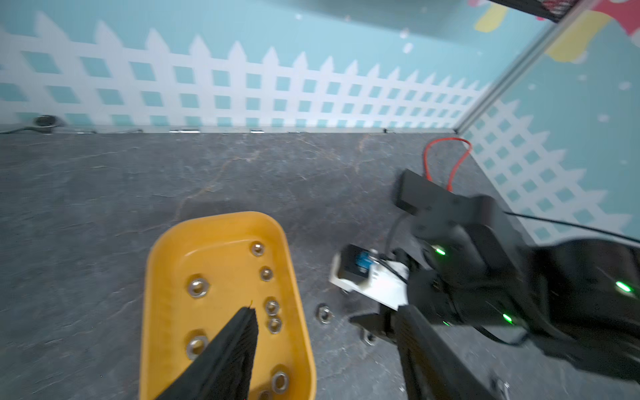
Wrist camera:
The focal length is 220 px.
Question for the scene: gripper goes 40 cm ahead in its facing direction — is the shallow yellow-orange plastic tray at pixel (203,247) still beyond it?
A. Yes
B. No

B. No

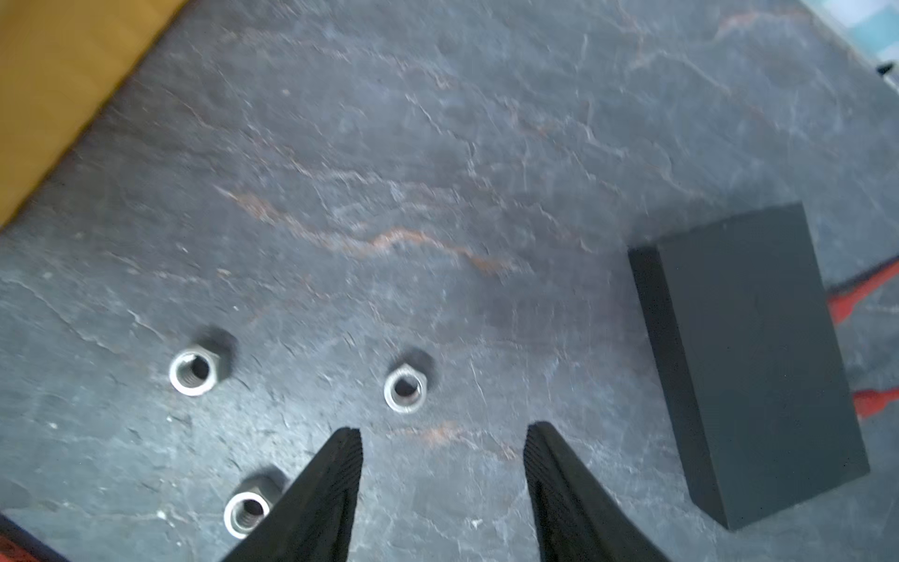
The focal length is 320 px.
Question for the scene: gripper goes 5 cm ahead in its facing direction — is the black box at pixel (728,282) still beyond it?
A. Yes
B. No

A. Yes

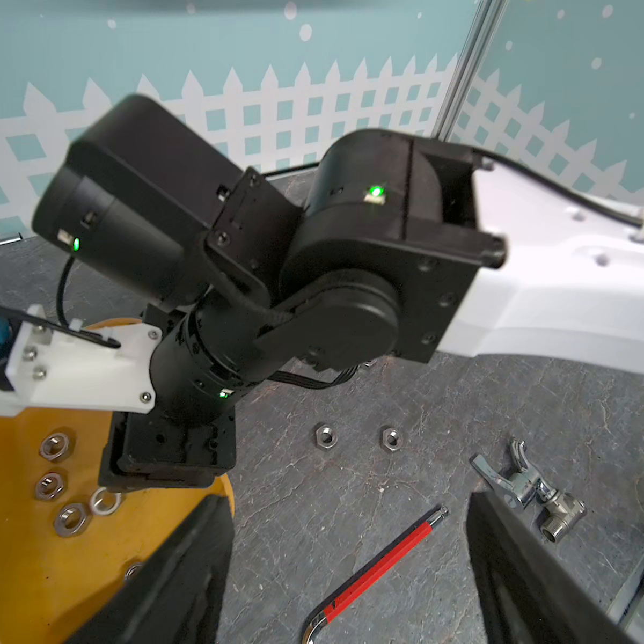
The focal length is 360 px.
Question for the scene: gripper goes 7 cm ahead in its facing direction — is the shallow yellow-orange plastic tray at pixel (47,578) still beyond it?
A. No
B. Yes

B. Yes

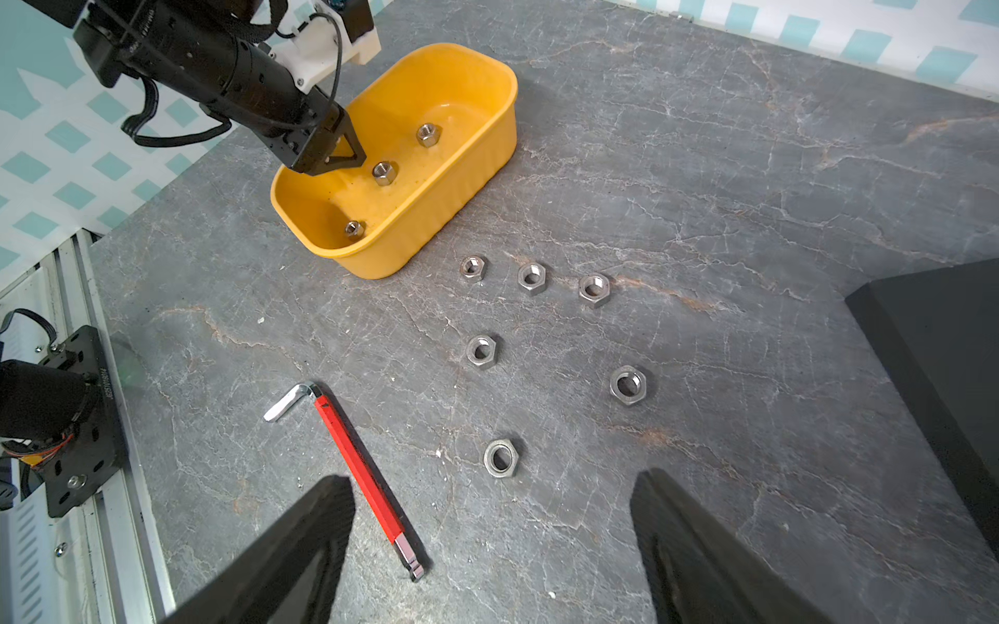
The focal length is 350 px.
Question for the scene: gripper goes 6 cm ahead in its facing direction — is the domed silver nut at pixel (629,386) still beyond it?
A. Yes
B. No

A. Yes

